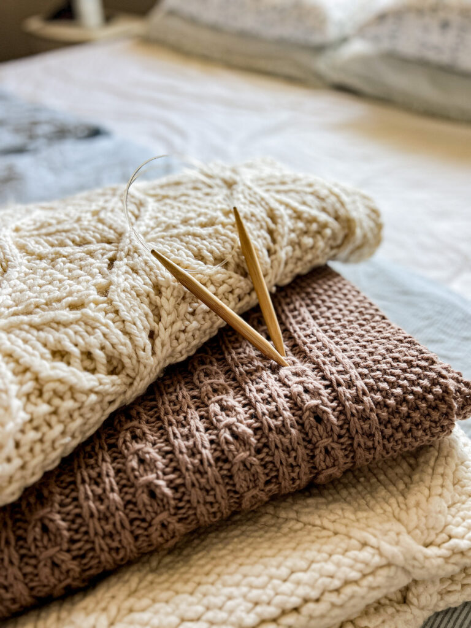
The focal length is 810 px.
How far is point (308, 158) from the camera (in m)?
0.896
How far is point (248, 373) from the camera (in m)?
0.581
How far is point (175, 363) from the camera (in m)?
0.589
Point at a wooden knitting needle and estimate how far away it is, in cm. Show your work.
Location: (260, 285)
Edge pixels: (235, 207), (283, 356)
Apparent size = √((283 − 235)² + (356 − 207)²) = 157 px
Actual size ≈ 11.5 cm
Distance = focal length × actual size / apparent size = 810 × 11.5 / 157 = 59.3 cm
